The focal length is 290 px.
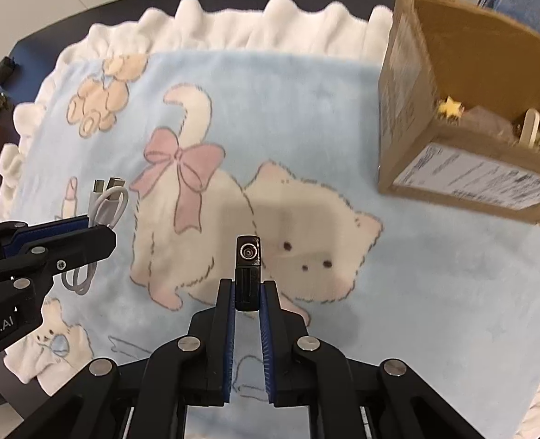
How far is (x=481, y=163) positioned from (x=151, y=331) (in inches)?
11.43

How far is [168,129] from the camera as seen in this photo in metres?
0.271

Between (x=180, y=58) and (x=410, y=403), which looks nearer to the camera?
(x=410, y=403)

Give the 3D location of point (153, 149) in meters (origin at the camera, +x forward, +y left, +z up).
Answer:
(0.270, 0.119, 0.073)

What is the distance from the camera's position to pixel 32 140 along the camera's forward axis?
0.303 metres

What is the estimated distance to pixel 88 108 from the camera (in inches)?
11.61

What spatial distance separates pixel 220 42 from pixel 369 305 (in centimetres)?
31.3

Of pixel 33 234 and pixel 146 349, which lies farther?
pixel 146 349

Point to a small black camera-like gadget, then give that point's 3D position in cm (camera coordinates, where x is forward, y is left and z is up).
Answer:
[247,270], at (12.0, 1.0, -2.2)

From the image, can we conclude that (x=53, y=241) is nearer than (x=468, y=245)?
Yes

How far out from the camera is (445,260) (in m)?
0.211

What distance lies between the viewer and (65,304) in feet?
0.836

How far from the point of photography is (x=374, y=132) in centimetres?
23.8

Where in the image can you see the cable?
(105, 204)

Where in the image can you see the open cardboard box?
(473, 125)

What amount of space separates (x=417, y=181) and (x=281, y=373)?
0.164 m

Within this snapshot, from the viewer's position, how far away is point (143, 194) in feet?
0.867

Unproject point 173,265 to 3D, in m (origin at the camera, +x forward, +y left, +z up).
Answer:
(0.247, 0.087, -0.042)

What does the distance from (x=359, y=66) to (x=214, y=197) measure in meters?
0.196

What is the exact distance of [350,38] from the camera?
260mm
